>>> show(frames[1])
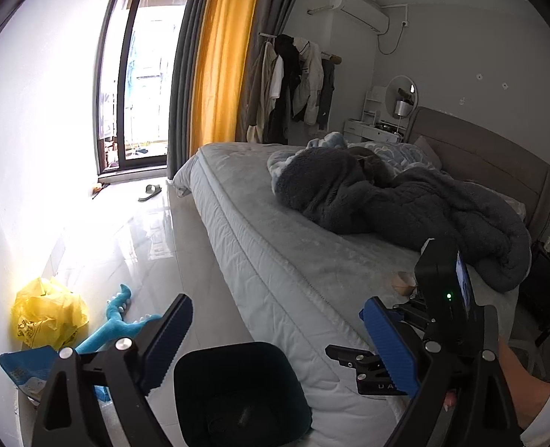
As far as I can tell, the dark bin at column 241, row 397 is 48.3cm from the camera.
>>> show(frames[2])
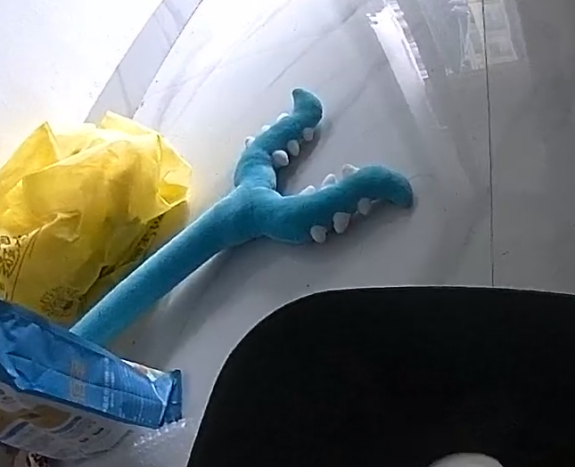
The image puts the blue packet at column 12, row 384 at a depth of 40.6cm.
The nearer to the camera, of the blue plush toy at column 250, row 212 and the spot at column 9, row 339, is the spot at column 9, row 339.
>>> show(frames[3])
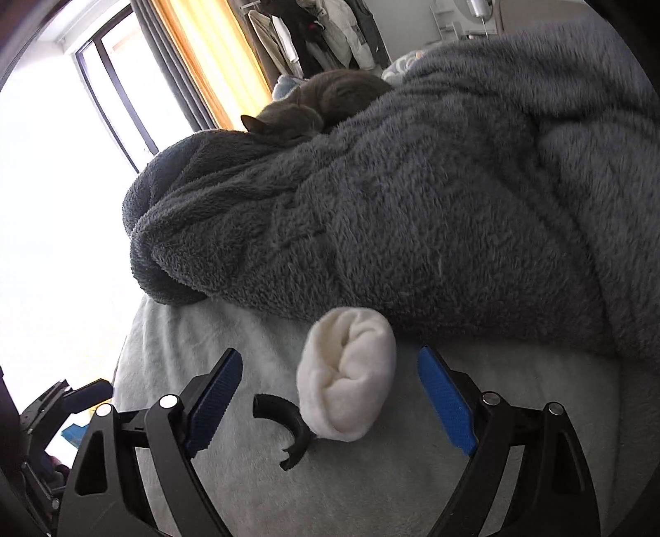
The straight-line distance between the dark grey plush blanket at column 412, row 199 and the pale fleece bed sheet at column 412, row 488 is 15.7cm.
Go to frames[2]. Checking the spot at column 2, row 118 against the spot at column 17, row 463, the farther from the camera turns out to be the spot at column 2, row 118.
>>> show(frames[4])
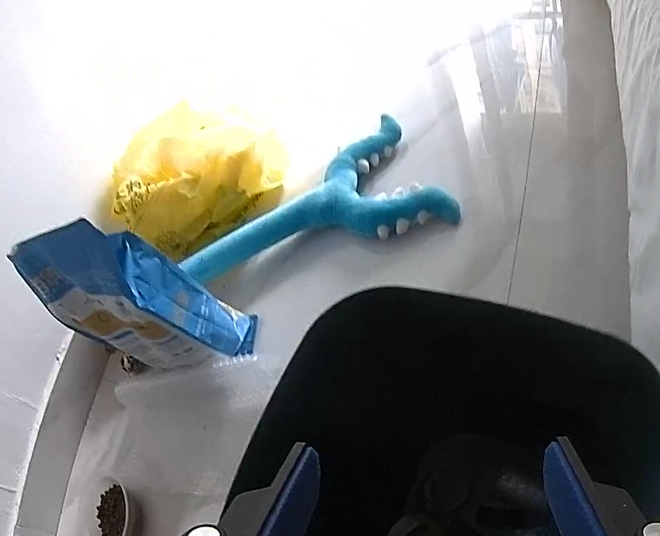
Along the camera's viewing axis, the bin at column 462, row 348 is 27.3cm out.
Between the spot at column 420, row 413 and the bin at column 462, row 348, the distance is 14.0cm.
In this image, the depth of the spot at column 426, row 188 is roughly 64.8cm.
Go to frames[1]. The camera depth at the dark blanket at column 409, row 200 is 56.4cm.
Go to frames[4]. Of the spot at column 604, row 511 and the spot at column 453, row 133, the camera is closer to the spot at column 604, row 511.
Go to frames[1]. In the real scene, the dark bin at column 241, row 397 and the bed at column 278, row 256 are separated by 42.6cm, point to point.
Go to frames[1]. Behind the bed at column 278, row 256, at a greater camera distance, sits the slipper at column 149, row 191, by 113.8cm.
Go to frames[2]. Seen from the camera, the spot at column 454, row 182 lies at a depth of 60.0cm.
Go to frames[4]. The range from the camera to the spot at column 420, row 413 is 38.7cm.
